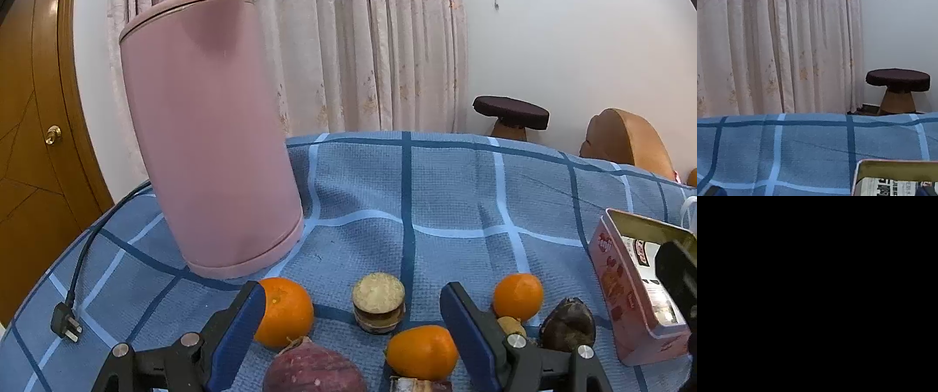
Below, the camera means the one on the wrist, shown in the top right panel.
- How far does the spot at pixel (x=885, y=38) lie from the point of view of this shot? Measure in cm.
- 243.6 centimetres
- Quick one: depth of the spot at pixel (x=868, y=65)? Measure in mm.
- 2625 millimetres
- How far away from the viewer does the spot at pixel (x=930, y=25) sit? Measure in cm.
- 210.5 centimetres
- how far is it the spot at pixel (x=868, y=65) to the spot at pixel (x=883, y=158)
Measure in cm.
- 244.0 centimetres
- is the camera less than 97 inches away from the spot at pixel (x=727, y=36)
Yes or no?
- Yes
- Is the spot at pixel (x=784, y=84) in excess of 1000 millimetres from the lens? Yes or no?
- Yes
